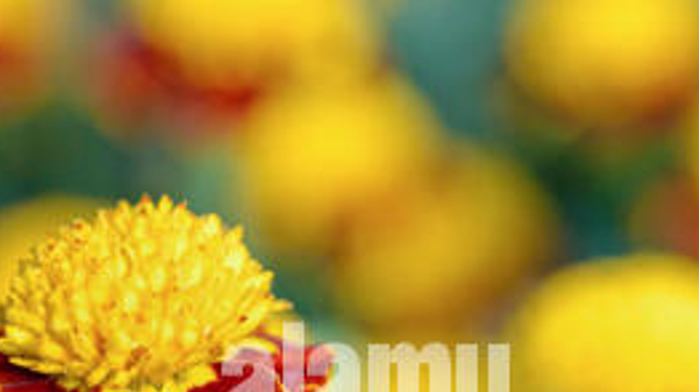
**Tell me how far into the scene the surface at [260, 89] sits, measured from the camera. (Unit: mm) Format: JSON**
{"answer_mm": 396}

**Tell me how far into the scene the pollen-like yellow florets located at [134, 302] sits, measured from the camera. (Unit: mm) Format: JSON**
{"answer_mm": 244}

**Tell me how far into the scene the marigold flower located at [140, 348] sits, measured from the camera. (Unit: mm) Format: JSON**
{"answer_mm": 244}

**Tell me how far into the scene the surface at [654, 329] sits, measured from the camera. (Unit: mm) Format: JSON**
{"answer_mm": 342}

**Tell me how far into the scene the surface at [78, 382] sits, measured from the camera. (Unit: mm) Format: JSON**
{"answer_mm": 247}

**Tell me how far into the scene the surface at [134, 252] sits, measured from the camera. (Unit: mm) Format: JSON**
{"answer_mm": 249}

